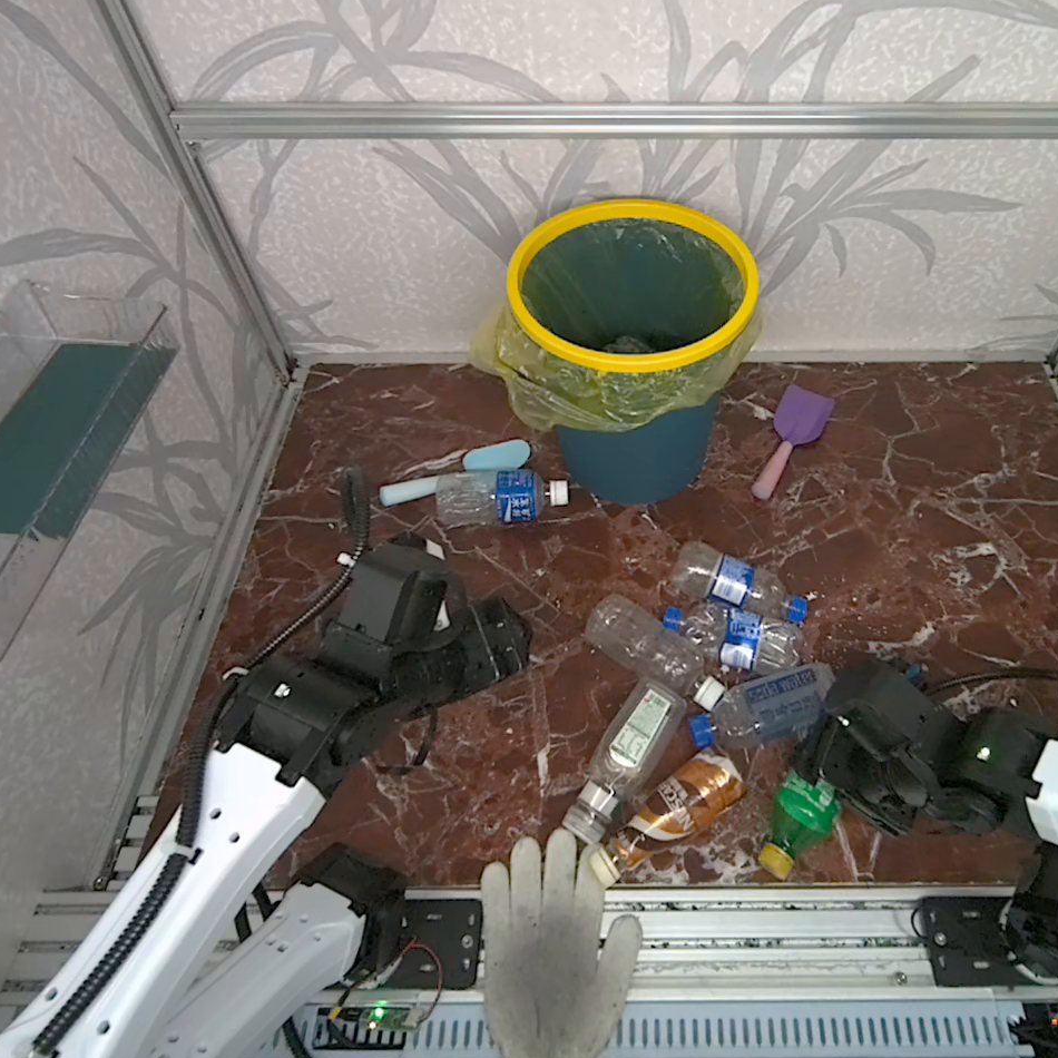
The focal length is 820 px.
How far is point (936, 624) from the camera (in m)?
0.969
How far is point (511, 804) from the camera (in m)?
0.836
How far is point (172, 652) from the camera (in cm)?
99.7
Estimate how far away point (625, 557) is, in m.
1.026
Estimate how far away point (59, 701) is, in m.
0.810
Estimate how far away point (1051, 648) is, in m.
0.951
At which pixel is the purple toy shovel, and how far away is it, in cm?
(801, 417), 116.6 cm
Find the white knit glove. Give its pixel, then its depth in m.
(552, 967), 0.736 m
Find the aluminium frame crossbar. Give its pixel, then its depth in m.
(189, 120), 0.961 m
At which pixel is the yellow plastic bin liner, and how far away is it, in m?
(580, 349), 0.825 m
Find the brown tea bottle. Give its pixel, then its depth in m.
(704, 789), 0.790 m
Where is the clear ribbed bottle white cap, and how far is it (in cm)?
(610, 621), 90.2 cm
